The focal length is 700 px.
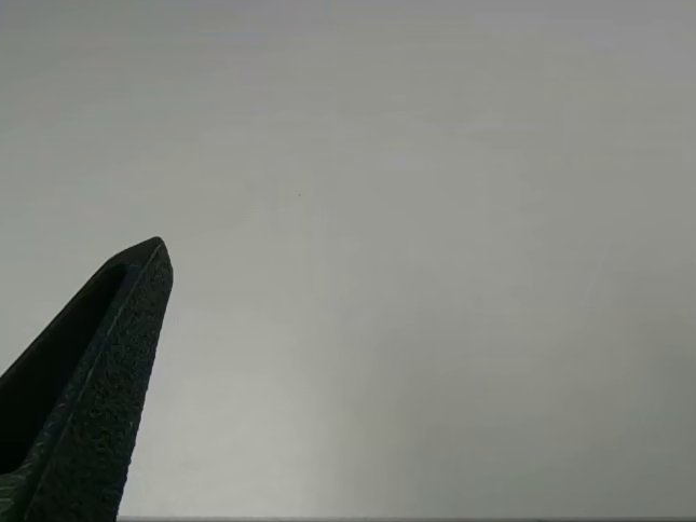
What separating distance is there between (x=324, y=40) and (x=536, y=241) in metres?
0.167

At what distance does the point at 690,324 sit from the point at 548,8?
0.632 ft

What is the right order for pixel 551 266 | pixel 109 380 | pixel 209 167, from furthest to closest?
1. pixel 209 167
2. pixel 551 266
3. pixel 109 380

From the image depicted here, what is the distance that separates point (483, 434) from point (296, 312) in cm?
8.3

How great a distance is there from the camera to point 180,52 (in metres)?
0.374

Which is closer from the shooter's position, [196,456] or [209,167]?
[196,456]

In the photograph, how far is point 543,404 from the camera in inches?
8.72

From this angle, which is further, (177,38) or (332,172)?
(177,38)

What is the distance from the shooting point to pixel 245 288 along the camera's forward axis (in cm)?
27.1

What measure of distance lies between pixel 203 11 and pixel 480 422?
0.286 meters

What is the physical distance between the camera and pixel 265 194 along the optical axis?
0.981 ft

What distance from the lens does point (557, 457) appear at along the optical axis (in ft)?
0.689

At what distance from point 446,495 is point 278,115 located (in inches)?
7.65

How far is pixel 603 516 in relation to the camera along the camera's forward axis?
0.197 meters

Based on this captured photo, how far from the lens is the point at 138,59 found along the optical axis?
37.6 centimetres

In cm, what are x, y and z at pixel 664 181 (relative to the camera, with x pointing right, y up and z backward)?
(12.6, 3.2, -26.9)

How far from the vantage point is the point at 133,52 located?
381mm

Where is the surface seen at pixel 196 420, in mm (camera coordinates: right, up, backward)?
(-51, -54, -240)

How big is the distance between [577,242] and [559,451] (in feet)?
0.276

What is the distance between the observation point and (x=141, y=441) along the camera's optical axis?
239mm

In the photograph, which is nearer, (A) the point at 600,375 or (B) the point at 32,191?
(A) the point at 600,375

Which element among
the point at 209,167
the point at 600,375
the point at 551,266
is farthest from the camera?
the point at 209,167

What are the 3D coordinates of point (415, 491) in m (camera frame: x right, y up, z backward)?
(0.021, -0.071, -0.212)
